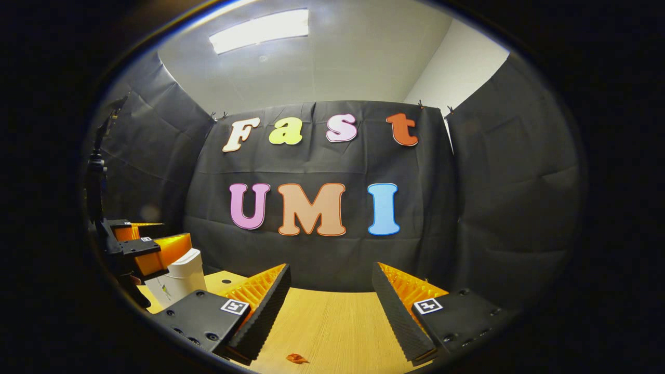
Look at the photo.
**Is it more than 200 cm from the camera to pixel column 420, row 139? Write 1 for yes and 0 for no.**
0

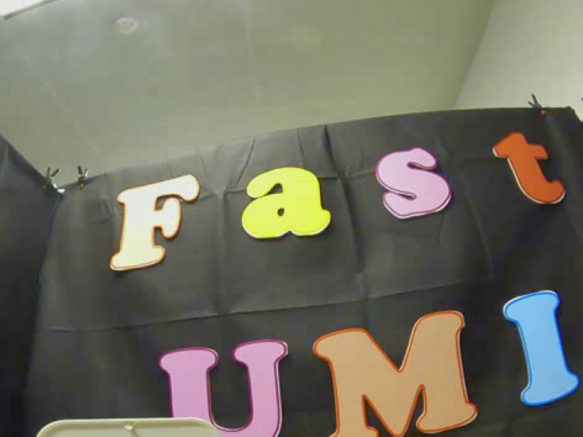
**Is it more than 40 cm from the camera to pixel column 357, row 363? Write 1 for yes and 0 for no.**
1

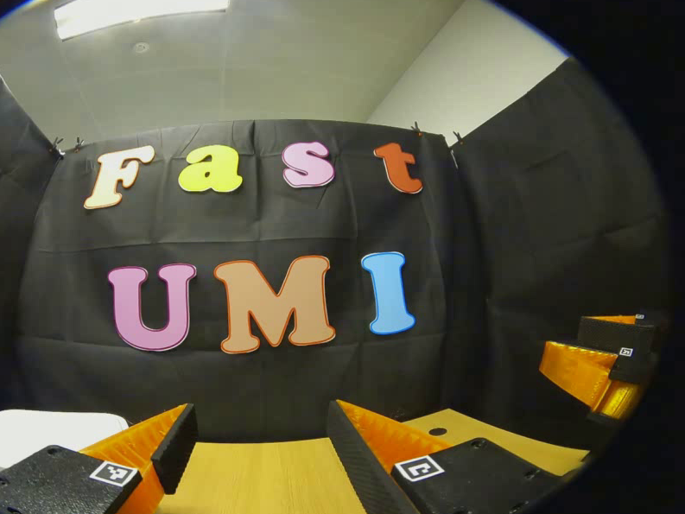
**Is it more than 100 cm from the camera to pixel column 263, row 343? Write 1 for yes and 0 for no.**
0

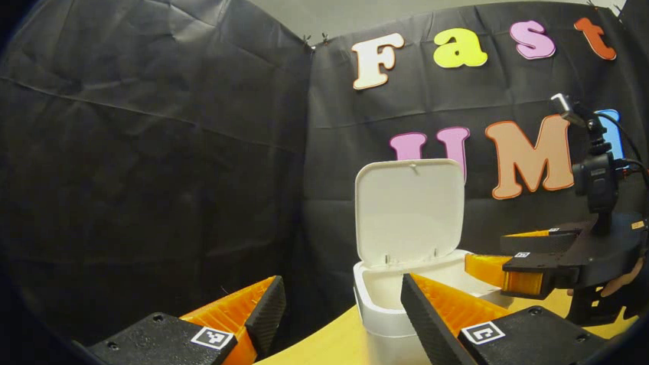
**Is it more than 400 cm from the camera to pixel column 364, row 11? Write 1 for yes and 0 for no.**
0

